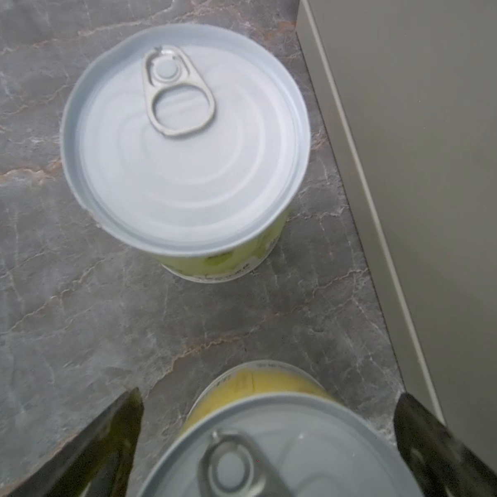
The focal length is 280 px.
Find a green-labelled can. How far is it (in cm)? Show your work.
Location: (188, 142)
Edge pixels: (80, 77), (290, 203)
Apparent span = √((290 - 80)² + (203 - 77)²) = 245 px
Real span ≈ 7.5 cm
Depth = focal length × real span / apparent span = 280 × 7.5 / 245 = 8.6 cm
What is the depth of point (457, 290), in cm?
9.1
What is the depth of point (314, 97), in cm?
16.5
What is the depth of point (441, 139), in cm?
8.5
